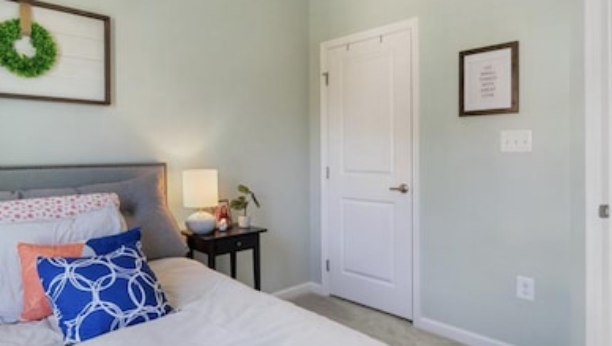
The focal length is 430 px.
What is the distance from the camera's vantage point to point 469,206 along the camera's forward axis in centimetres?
276

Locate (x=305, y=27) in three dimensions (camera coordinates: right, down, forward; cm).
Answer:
(-2, -125, 361)

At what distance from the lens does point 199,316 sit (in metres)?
1.45

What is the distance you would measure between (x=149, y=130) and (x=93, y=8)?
0.77 metres

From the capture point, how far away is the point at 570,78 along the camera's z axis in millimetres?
2200

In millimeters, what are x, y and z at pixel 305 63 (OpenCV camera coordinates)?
(-19, -940, 3624)

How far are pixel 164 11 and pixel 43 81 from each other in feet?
2.95

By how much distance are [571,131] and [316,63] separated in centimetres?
200

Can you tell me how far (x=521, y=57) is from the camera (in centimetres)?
247

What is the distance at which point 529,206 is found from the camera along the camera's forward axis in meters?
2.50

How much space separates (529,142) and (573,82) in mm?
492

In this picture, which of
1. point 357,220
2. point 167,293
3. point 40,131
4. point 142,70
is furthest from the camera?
point 357,220

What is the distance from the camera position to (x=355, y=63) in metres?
3.32

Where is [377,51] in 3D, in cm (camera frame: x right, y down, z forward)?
(52, -91, 317)

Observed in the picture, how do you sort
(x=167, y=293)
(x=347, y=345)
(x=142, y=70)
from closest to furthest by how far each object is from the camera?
(x=347, y=345), (x=167, y=293), (x=142, y=70)

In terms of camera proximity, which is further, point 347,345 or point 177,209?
point 177,209

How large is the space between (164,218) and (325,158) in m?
1.63

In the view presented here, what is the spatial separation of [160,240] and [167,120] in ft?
2.87

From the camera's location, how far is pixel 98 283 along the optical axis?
136 cm

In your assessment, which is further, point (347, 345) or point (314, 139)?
point (314, 139)

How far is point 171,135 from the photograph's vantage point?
2.75 metres

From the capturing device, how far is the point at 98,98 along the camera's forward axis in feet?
7.76

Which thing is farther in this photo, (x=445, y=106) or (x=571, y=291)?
(x=445, y=106)
